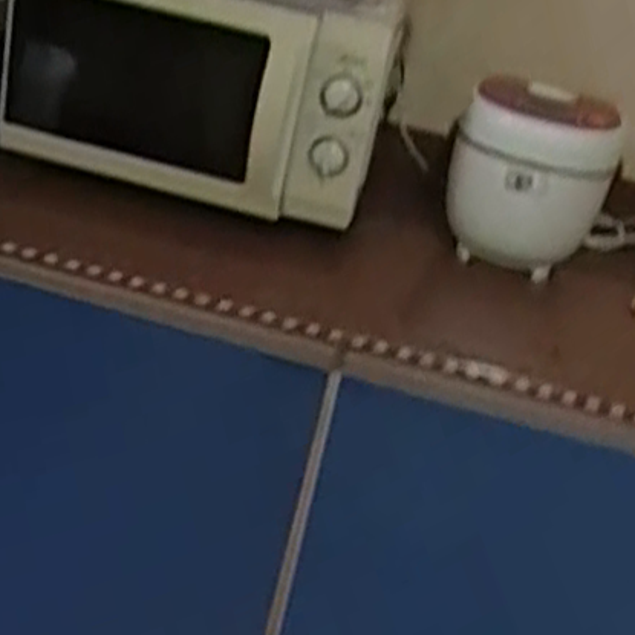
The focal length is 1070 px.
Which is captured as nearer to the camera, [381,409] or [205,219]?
[381,409]

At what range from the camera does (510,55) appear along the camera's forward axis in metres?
1.578

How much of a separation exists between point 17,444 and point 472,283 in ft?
2.064

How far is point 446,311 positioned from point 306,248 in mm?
190

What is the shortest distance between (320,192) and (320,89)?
0.122 meters

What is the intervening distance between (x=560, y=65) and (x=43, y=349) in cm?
83.4

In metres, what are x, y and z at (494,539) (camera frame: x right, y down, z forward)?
(0.203, 0.254, 1.242)

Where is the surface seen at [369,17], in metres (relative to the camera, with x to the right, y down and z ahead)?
(0.059, -0.344, 1.232)

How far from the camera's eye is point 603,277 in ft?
4.785

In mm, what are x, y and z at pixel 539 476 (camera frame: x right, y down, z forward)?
(239, 172, 1171)

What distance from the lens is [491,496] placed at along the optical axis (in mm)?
1208

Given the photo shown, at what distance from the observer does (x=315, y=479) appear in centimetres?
125.9

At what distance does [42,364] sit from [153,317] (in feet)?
0.707

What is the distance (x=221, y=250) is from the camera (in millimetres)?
1292

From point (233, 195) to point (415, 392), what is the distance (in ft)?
1.051

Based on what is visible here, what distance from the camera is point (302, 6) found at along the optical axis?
3.842 ft

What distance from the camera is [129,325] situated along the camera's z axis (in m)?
1.186

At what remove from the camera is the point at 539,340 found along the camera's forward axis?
4.260 ft

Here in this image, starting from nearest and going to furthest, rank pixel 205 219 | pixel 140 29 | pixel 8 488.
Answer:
pixel 140 29 → pixel 205 219 → pixel 8 488

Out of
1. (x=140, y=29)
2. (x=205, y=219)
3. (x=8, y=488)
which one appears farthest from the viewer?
(x=8, y=488)

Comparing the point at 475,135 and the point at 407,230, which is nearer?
the point at 475,135

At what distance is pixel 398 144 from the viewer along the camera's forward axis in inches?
59.91
